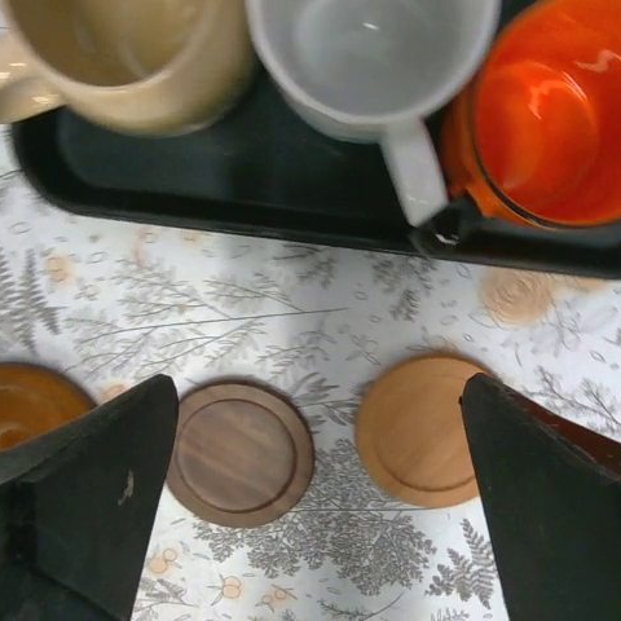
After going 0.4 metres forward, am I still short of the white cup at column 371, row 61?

no

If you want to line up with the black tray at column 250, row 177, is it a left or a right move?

left

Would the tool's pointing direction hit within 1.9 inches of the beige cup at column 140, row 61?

no

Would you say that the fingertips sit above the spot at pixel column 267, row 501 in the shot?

yes

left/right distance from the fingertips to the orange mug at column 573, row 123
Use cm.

12.8 right

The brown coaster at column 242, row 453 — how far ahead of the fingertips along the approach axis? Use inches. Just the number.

2.5

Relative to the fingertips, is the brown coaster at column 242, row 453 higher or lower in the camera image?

lower

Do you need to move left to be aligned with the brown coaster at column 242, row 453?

yes

